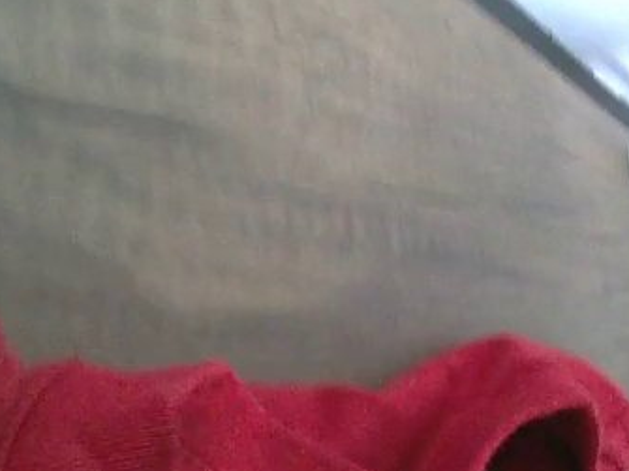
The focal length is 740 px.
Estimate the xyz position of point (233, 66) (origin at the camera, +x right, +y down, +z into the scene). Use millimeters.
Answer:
(-17, -36, 166)

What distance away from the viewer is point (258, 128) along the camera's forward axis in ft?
0.55

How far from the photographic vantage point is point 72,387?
0.11 m

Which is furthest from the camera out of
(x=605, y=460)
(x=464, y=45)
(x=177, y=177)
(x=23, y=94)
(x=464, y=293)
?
(x=464, y=45)

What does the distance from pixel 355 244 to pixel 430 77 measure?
76 millimetres

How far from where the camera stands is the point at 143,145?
14.2 centimetres

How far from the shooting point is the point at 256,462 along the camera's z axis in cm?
11.5

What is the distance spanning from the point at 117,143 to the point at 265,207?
37 millimetres

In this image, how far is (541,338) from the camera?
26.1 centimetres

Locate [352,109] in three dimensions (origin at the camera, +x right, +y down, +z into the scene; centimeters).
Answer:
(1.0, -3.3, 19.8)

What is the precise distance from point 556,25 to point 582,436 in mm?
261

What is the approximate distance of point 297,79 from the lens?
182mm

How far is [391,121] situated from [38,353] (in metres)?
0.13

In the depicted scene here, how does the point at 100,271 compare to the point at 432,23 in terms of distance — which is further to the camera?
the point at 432,23

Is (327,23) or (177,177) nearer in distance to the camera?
(177,177)

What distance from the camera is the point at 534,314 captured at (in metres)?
0.26

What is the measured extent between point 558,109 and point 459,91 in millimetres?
95

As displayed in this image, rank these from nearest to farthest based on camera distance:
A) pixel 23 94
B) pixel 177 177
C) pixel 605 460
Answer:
1. pixel 23 94
2. pixel 177 177
3. pixel 605 460

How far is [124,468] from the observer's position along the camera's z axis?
3.90 inches

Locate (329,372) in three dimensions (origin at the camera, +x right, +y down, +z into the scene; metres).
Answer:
(0.004, 0.032, 0.168)

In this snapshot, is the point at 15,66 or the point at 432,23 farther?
the point at 432,23

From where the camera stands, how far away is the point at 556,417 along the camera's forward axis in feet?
0.57

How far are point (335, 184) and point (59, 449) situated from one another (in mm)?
103
